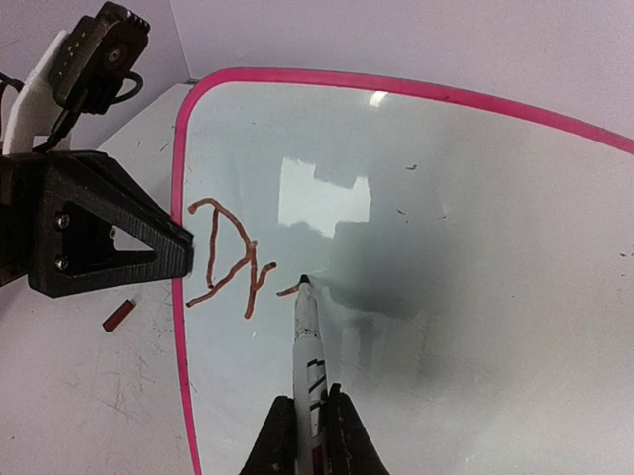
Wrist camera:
The nearer to the camera, of the spot at pixel (500, 63) and the spot at pixel (168, 231), is the spot at pixel (168, 231).
From the look of it, the spot at pixel (427, 228) is 124 mm from the camera.
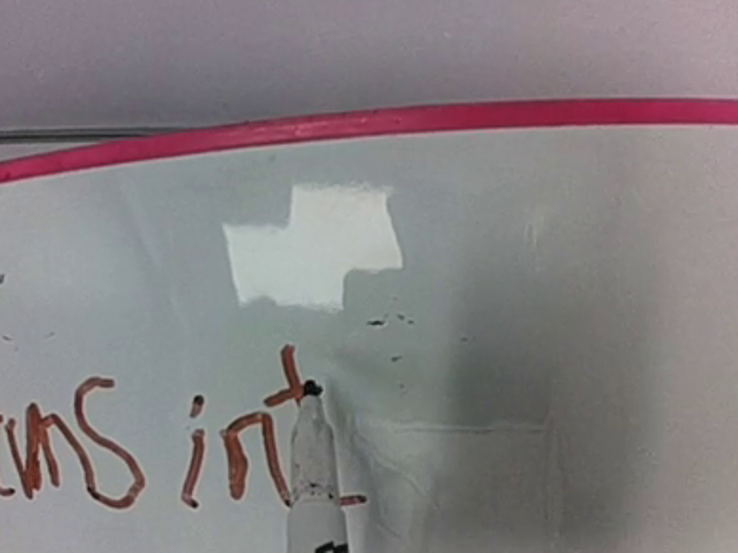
The nearer to the camera, of the spot at pixel (213, 95) and the spot at pixel (183, 166), is the spot at pixel (183, 166).
From the look of it, the spot at pixel (373, 375) is 159 mm from the camera.
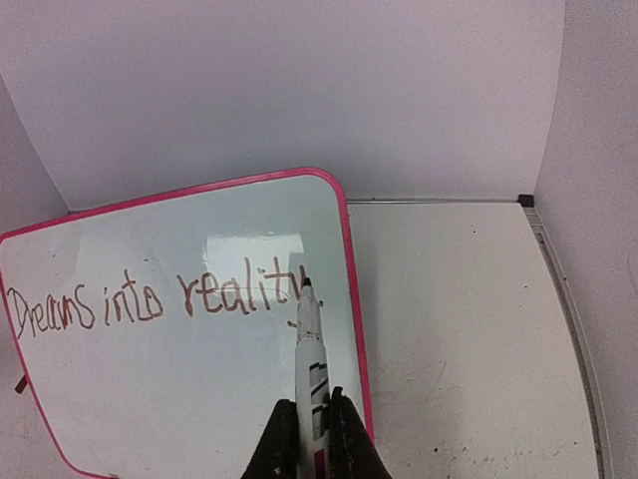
The nearer to the camera, of the spot at pixel (114, 440) and the spot at pixel (544, 195), is the spot at pixel (114, 440).
From the look of it, the spot at pixel (290, 397) is 249 mm from the camera.
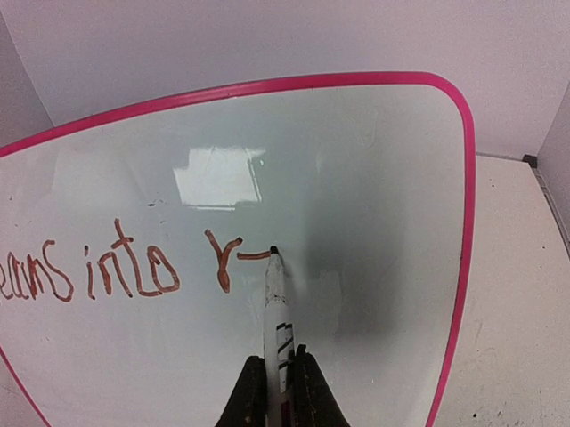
The nearer to the camera, of the spot at pixel (170, 102) and the spot at pixel (235, 374), is the spot at pixel (170, 102).
From the look of it, the spot at pixel (426, 349) is 151 mm from the camera.
